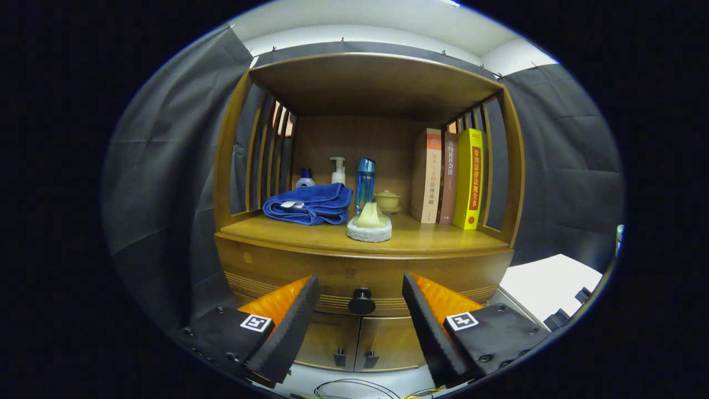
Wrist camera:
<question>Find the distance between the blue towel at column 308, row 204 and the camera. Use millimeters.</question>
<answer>375 millimeters.</answer>
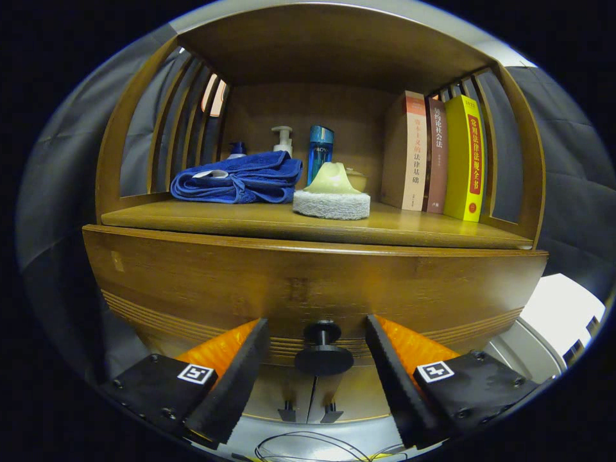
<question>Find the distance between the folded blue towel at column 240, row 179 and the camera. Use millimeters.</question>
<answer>244 millimeters.</answer>
